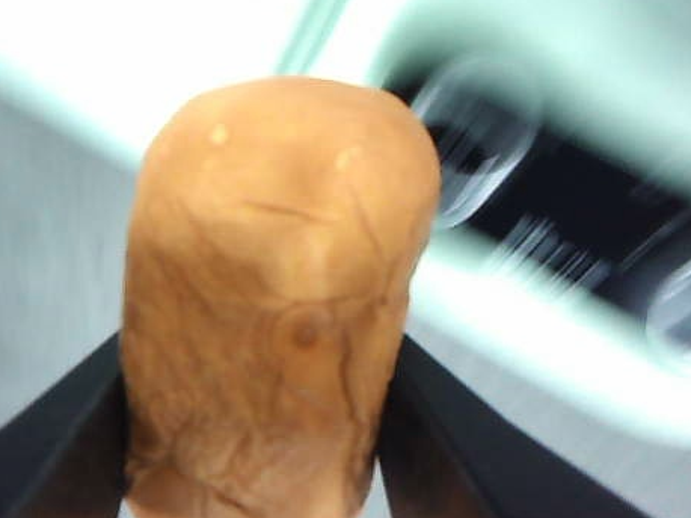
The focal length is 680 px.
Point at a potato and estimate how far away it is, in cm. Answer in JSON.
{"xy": [276, 299], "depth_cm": 8.8}
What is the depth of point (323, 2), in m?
0.193
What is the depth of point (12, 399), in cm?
30.1
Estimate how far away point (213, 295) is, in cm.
9.1
